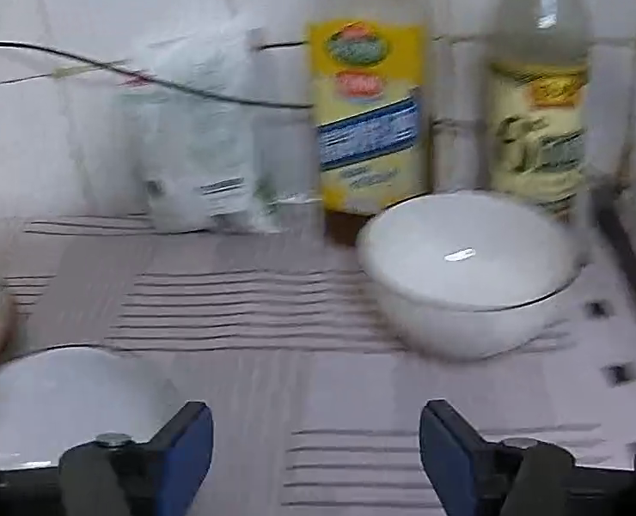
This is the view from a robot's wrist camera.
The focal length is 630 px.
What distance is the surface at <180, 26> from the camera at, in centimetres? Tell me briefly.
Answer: Maybe 44.7 centimetres.
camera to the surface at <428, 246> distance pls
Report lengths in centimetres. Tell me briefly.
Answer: Looks like 38.5 centimetres.
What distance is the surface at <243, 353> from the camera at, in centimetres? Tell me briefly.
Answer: The surface at <243, 353> sits about 36.9 centimetres away.
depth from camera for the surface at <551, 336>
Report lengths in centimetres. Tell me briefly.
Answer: I'd estimate 35.9 centimetres.
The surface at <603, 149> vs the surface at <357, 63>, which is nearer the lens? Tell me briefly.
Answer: The surface at <357, 63>, it seems.
